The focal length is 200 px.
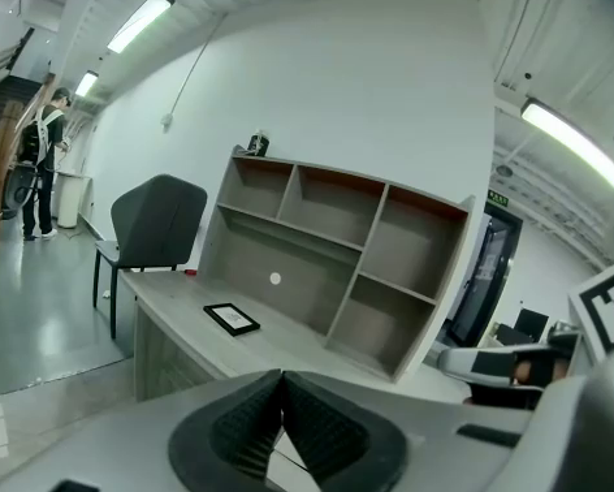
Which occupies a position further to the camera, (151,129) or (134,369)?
(151,129)

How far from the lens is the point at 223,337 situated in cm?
44.2

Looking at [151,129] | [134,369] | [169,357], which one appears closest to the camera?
[134,369]

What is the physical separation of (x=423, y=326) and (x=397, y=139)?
65.5 cm

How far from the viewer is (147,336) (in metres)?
0.567

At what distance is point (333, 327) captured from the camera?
0.586 m

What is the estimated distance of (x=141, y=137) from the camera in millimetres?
1398

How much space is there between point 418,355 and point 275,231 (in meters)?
0.730

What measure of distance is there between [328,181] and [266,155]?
0.341 m

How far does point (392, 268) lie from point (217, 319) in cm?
59.5

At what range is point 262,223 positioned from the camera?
32.73 inches

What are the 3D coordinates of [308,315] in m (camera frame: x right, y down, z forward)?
(0.012, 0.274, 0.745)

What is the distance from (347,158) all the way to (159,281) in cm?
84.7

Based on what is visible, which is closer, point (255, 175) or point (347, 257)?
point (347, 257)

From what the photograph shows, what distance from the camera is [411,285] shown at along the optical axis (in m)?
0.643

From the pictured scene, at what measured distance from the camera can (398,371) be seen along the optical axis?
1.707ft

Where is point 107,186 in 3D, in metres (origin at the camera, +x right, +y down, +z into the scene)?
(-2.320, -0.816, 1.637)

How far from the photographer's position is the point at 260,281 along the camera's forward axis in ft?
2.704

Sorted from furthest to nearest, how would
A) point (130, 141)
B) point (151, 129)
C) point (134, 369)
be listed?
point (130, 141) > point (151, 129) > point (134, 369)

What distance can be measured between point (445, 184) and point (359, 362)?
680mm

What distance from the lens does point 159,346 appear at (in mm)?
625

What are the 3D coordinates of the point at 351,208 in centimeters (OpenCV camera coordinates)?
(16.6, -13.8, 73.4)

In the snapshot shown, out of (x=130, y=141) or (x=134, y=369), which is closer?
(x=134, y=369)
